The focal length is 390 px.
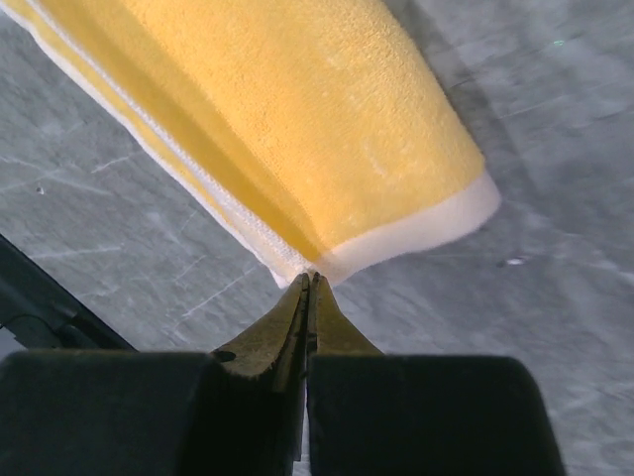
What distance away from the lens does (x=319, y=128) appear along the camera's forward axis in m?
0.144

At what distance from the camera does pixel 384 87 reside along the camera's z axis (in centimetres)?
13.2

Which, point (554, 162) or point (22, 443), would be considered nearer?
point (22, 443)

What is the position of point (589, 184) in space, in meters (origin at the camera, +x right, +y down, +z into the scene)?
(0.096, -0.018, 0.140)

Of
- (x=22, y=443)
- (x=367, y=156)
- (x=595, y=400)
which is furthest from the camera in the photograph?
(x=595, y=400)

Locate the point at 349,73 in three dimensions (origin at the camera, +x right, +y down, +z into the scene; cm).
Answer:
(0.8, -5.5, 13.2)

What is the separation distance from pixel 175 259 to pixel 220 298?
3.6cm

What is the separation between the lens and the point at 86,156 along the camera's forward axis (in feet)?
0.666

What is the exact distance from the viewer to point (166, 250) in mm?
227

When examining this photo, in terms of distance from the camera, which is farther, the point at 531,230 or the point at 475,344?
the point at 475,344

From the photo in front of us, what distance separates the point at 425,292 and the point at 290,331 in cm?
11.3

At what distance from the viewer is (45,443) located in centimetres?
3.0

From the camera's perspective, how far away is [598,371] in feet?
0.610

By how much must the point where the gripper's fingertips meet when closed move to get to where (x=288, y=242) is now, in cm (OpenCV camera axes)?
(-1.0, -1.6, 1.4)

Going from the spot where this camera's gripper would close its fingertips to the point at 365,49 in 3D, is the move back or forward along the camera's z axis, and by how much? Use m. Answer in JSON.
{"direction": "back", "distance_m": 0.022}

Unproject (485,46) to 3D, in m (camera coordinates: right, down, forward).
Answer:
(0.052, -0.061, 0.125)

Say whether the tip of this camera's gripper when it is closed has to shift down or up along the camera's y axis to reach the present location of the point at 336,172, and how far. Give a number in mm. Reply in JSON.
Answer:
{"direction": "up", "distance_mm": 43}

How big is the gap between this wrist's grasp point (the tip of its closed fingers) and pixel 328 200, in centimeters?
3.4

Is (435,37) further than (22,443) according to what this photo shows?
Yes

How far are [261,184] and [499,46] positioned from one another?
0.099m

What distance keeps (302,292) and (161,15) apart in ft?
0.372

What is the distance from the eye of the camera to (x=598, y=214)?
144 millimetres

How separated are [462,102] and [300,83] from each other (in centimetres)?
5.7

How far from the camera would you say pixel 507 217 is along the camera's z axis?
0.156 meters

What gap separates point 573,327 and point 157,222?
0.216 meters

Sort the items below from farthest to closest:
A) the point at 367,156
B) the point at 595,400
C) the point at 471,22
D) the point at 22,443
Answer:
the point at 595,400, the point at 367,156, the point at 471,22, the point at 22,443

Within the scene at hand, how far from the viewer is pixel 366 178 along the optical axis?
148 mm
